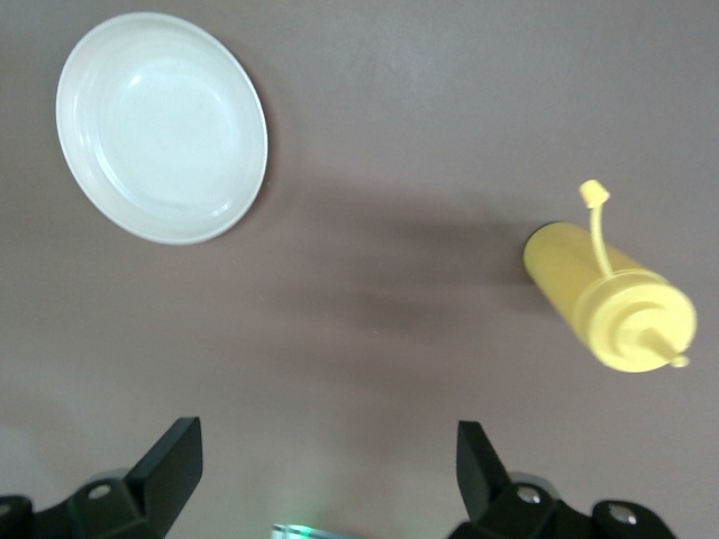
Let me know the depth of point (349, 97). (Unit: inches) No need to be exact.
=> 15 in.
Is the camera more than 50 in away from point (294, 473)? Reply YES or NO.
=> NO.
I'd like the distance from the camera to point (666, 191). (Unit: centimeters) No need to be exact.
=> 39 cm.
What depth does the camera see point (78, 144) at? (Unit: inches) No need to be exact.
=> 16 in.
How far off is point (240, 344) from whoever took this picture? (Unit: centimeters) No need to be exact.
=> 49 cm.
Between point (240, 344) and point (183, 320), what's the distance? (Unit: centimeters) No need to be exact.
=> 7 cm.
